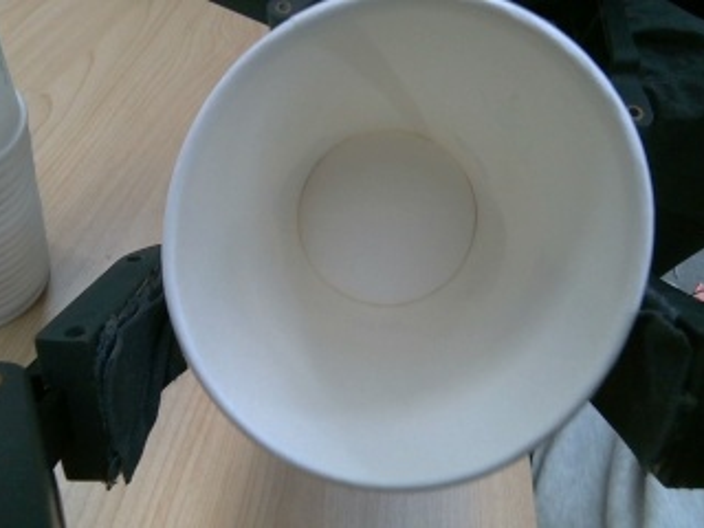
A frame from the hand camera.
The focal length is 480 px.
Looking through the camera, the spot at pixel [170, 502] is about 19 centimetres away.
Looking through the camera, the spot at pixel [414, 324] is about 11 centimetres away.
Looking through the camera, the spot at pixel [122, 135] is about 31 centimetres away.
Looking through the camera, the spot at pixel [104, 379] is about 7 centimetres away.
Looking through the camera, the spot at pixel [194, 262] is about 8 centimetres away.
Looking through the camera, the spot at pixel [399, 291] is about 12 centimetres away.
